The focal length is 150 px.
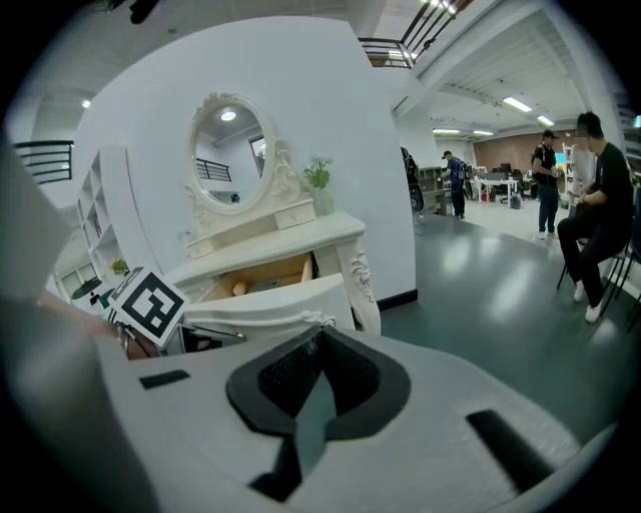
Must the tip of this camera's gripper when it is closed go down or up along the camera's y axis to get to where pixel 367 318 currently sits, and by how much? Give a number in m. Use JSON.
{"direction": "down", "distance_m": 0.165}

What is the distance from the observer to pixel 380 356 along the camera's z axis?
0.065 metres

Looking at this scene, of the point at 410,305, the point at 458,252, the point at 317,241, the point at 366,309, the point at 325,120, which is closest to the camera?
the point at 317,241

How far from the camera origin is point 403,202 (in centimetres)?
77.3

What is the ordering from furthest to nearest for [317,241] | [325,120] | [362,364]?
1. [325,120]
2. [317,241]
3. [362,364]

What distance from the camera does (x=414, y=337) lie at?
75.4cm

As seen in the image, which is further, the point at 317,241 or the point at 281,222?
the point at 281,222

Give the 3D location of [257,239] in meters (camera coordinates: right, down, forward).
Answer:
(-0.271, -0.047, 0.583)

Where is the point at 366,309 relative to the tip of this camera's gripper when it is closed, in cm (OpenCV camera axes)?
(13.9, 13.0, 34.6)

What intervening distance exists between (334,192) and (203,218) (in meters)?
0.738

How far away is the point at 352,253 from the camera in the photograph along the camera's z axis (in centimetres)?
40.0

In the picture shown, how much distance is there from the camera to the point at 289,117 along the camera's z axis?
585mm

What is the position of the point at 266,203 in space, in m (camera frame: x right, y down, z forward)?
(-0.289, -0.239, 0.710)

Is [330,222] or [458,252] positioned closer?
[330,222]

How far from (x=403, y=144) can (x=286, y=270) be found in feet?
14.607

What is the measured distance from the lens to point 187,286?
16.23 inches

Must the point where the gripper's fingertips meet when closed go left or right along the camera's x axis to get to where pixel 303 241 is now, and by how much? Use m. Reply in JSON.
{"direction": "left", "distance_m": 0.043}

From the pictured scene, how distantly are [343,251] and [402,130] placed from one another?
4.596 meters

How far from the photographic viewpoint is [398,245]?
85.5cm

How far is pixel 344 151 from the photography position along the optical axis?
2.184 ft

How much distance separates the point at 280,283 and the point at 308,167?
460mm

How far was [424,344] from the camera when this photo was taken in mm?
694

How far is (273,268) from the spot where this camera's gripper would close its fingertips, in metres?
0.413

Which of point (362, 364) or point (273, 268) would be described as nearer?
point (362, 364)

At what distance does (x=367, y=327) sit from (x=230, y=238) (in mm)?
746

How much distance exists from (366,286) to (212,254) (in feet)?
2.151

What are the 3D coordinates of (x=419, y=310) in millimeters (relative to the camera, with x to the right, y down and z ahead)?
(664, 412, 918)
